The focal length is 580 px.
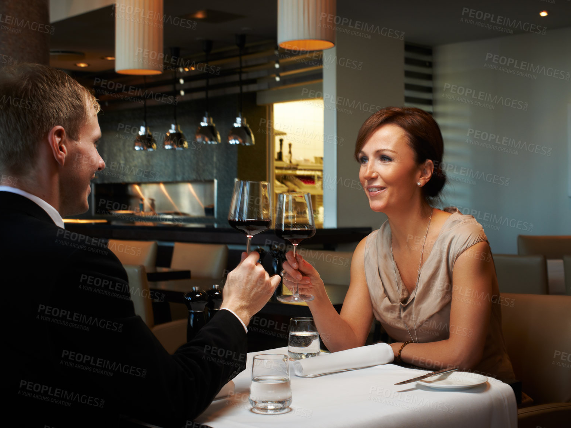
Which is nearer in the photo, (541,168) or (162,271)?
(162,271)

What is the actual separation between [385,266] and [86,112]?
1170mm

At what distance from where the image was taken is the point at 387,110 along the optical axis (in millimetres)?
2003

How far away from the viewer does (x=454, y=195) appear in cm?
676

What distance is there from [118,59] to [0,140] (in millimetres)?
2952

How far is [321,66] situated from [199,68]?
5.95 feet

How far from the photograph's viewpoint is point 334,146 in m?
5.59

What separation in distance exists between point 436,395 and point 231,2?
14.9ft

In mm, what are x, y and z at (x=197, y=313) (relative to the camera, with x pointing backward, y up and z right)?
(-1329, -229, -201)

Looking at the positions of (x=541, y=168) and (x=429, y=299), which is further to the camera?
(x=541, y=168)

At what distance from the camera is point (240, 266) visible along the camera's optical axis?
128 centimetres

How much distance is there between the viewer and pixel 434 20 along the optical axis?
5.66 meters

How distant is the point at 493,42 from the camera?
6417 millimetres

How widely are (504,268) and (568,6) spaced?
313 cm

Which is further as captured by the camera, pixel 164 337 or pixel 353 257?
pixel 164 337

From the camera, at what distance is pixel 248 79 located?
22.6 ft

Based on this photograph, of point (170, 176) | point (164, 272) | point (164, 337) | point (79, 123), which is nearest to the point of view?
point (79, 123)

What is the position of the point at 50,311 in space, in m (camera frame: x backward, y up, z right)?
(-0.95, -0.16, -0.38)

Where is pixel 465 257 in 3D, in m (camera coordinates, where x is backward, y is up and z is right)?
(-1.76, -0.13, 0.55)

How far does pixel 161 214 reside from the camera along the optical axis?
884cm

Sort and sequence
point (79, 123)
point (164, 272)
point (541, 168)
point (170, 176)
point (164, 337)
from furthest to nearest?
point (170, 176)
point (541, 168)
point (164, 272)
point (164, 337)
point (79, 123)

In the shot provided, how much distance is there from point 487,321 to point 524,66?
210 inches

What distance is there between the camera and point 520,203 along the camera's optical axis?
630cm
